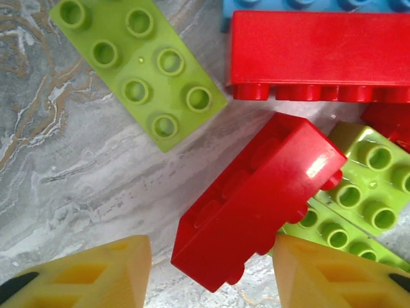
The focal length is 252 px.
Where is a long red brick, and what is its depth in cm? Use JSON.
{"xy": [320, 54], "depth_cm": 6.9}
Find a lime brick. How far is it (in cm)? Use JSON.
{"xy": [137, 71], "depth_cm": 9.1}
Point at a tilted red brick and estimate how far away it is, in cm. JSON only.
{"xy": [256, 199], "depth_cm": 7.7}
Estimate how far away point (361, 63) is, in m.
0.070
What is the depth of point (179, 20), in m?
0.096
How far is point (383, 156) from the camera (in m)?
0.088
